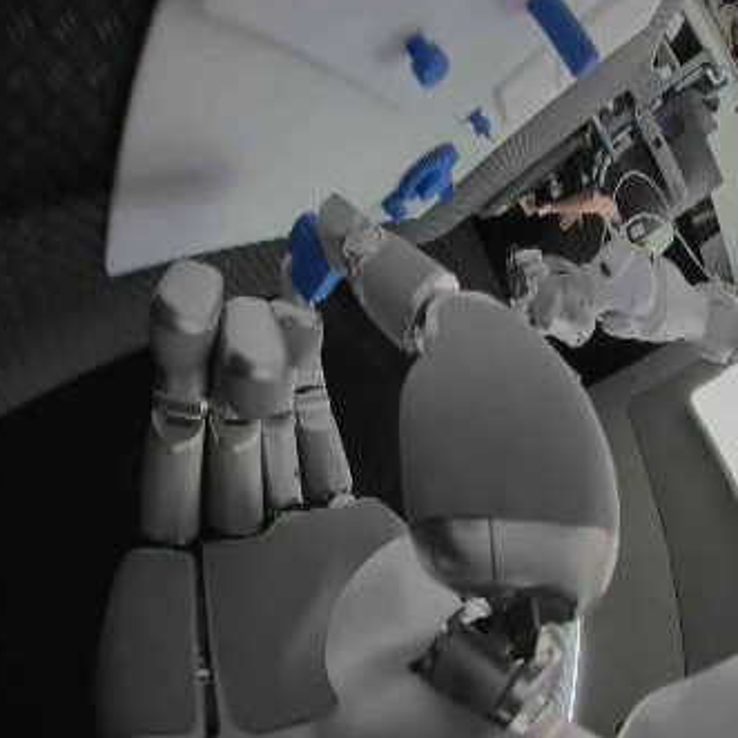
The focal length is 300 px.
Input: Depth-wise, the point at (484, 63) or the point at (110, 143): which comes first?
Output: The point at (110, 143)
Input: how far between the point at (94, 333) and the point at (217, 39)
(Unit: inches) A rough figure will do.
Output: 6 inches
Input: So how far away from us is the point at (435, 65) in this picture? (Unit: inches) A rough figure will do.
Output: 3 inches
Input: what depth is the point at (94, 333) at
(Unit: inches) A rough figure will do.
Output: 5 inches
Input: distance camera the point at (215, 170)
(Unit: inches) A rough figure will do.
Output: 4 inches
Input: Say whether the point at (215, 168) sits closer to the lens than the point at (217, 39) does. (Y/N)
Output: N
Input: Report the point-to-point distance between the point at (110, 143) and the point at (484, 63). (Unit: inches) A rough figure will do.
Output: 7 inches
